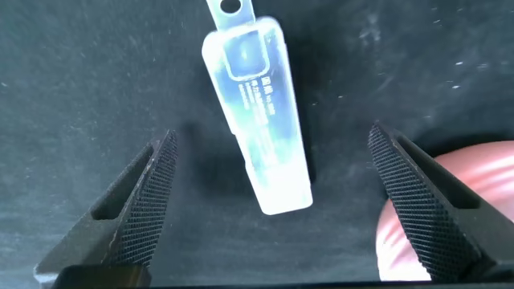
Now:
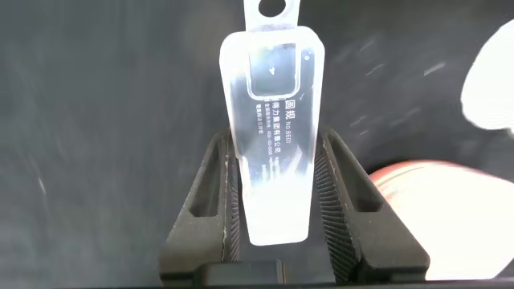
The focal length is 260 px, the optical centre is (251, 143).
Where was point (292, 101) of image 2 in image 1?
moved
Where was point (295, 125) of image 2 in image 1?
moved
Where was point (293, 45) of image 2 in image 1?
moved
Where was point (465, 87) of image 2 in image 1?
out of view
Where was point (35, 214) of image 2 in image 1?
out of view
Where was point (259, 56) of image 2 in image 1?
moved
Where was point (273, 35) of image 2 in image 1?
moved
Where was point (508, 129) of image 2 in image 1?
out of view
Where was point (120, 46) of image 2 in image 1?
out of view
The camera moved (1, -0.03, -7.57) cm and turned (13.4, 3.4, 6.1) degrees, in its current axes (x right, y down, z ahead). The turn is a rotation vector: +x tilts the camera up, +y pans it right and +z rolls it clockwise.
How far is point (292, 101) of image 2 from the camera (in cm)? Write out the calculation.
In image 1: it moved, so can't triangulate
Depth ≈ 9.8 cm
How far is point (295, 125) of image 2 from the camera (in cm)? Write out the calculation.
In image 1: it moved, so can't triangulate
Depth ≈ 10.5 cm
